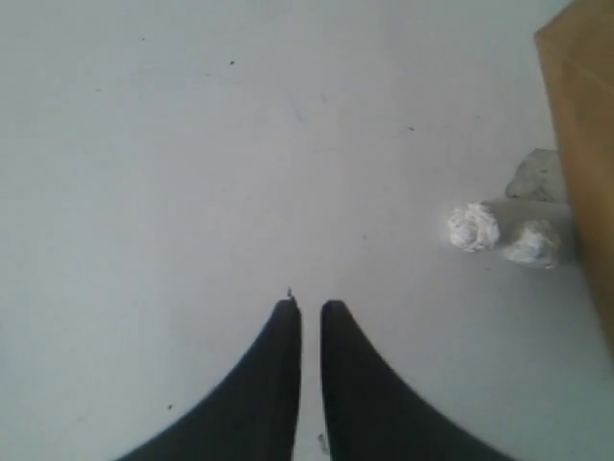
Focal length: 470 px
depth of the point at <381, 317> (inches): 6.9
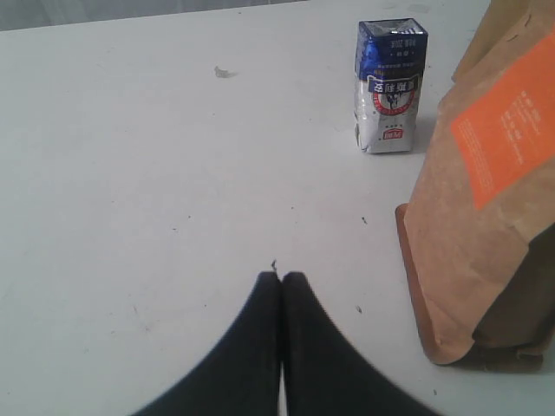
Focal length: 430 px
depth of the point at <539, 324> (inches): 7.8
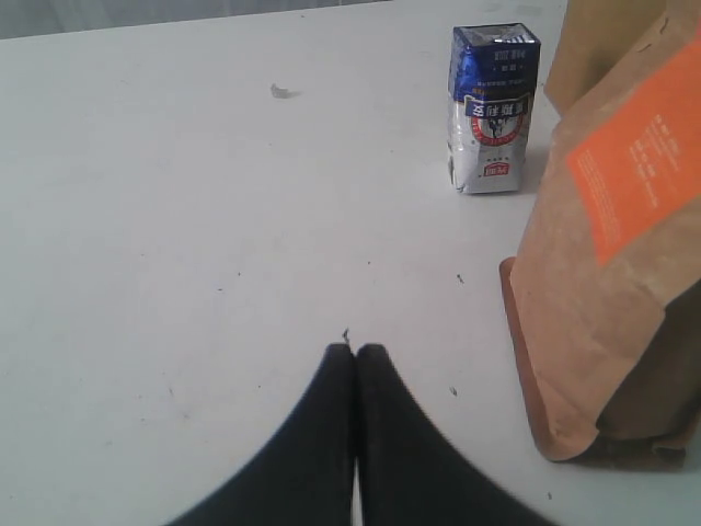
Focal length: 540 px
depth of the point at <93, 426> (inches): 9.9
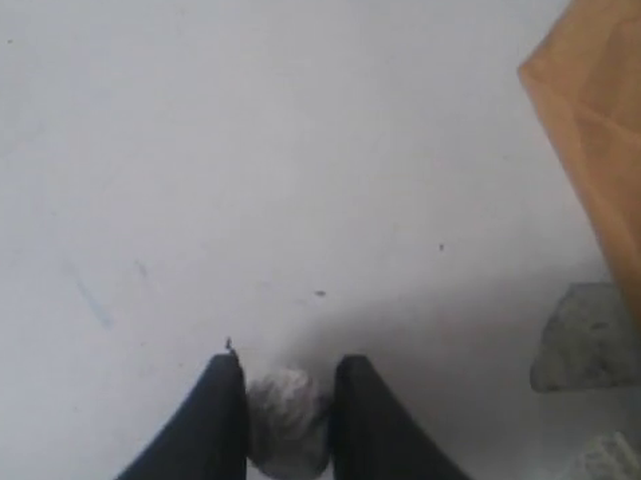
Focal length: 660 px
depth of the point at <516, 251> (inches): 5.2
